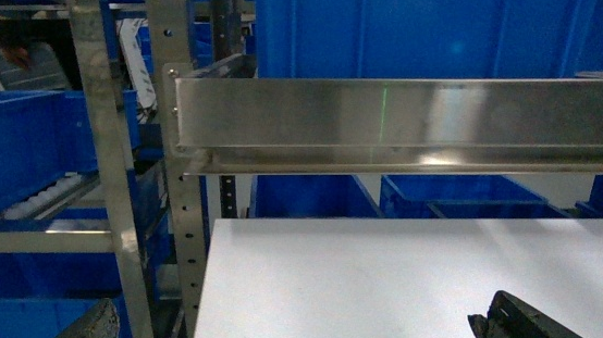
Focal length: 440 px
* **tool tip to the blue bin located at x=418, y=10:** 42 cm
